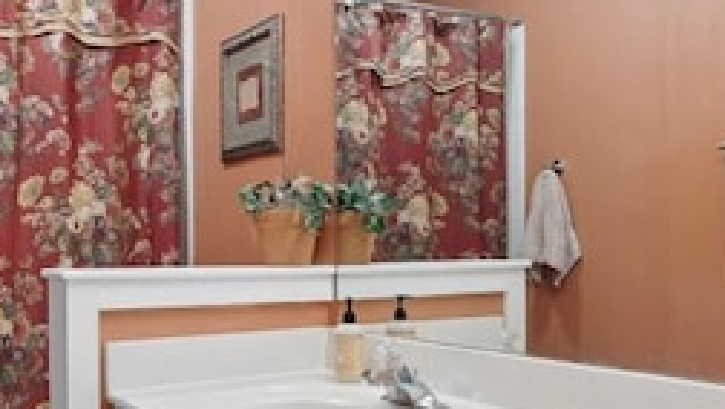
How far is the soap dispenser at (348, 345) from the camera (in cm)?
171.9
